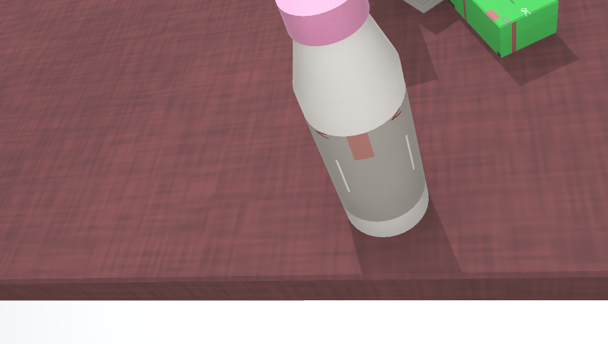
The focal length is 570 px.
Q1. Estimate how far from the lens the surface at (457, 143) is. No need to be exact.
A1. About 301 millimeters.

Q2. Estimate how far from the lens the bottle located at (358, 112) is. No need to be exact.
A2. About 210 millimeters.

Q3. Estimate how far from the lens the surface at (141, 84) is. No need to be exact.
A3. About 409 millimeters.

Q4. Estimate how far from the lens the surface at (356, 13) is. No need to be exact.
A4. About 188 millimeters.

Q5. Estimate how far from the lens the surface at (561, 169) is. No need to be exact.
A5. About 275 millimeters.

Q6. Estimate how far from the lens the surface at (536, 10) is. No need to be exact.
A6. About 309 millimeters.

